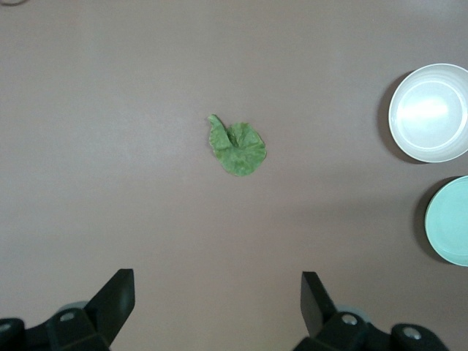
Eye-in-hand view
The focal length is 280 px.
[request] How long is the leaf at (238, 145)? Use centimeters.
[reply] I'd say 14.2 cm.
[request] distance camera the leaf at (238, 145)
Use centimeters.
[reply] The leaf at (238, 145) sits about 61.0 cm away.
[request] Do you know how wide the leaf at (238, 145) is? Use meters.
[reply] My estimate is 0.099 m.
